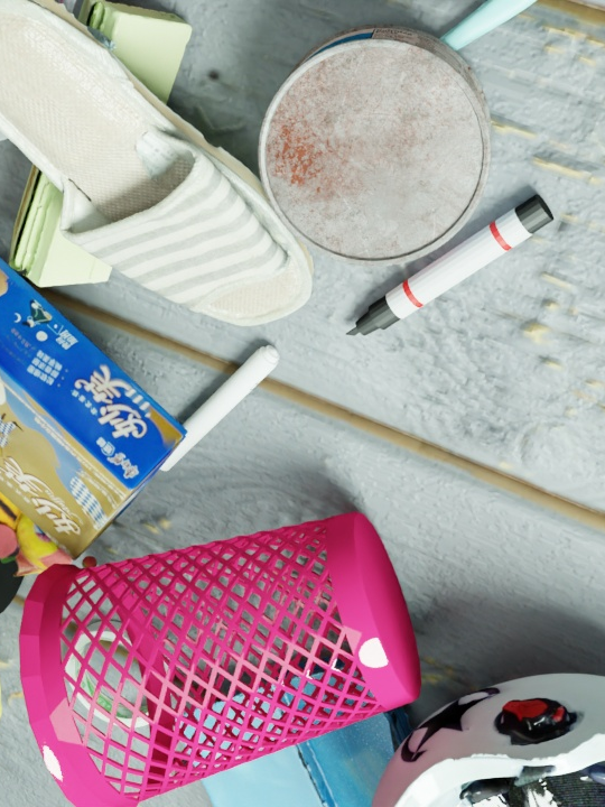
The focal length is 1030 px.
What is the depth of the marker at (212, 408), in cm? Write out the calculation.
Edge pixels: (277, 350), (159, 468)
Actual size across the line of sight ≈ 11.9 cm
Size in pixels = √((277 − 159)² + (468 − 350)²) = 167 px
Depth = focal length × actual size / size in pixels = 1030 × 11.9 / 167 = 73.4 cm
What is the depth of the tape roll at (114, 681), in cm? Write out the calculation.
Edge pixels: (114, 616), (140, 730)
Actual size across the line of sight ≈ 9.8 cm
Size in pixels = √((140 − 114)² + (730 − 616)²) = 117 px
Depth = focal length × actual size / size in pixels = 1030 × 9.8 / 117 = 86.3 cm
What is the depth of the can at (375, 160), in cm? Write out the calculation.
Edge pixels: (373, 27), (373, 262)
Actual size across the line of sight ≈ 13.6 cm
Size in pixels = 262 − 27 = 235 px
Depth = focal length × actual size / size in pixels = 1030 × 13.6 / 235 = 59.6 cm
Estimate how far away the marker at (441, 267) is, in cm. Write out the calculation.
Edge pixels: (350, 335), (547, 205)
Actual size across the line of sight ≈ 14.6 cm
Size in pixels = √((547 − 350)² + (335 − 205)²) = 236 px
Depth = focal length × actual size / size in pixels = 1030 × 14.6 / 236 = 63.7 cm
